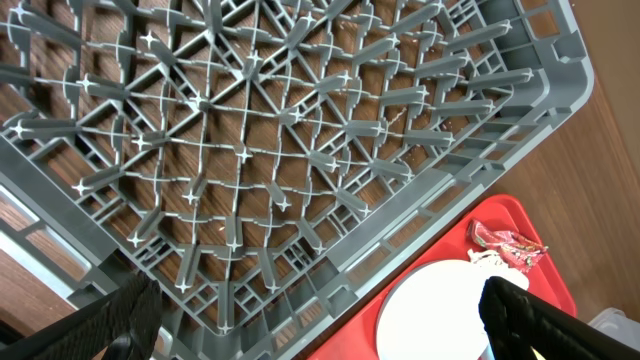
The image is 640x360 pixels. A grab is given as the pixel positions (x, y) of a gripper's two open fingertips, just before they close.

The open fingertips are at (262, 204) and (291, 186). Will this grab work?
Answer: Yes

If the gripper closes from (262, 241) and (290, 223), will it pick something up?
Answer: No

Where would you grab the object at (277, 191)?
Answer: [[262, 203], [291, 186]]

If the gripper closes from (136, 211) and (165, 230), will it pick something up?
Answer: Yes

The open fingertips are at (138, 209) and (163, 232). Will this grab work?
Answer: Yes

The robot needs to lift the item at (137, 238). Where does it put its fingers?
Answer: [[128, 211], [164, 238]]

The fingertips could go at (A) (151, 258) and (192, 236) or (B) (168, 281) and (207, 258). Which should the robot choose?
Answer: B

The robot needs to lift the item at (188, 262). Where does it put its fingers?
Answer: [[168, 262], [208, 268]]

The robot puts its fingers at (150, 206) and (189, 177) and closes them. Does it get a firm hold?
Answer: No

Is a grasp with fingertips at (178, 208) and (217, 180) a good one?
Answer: Yes

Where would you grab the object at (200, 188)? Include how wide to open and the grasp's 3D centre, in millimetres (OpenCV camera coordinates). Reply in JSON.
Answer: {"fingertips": [[176, 181], [213, 195]], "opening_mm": 37, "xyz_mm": [-125, 8, 323]}

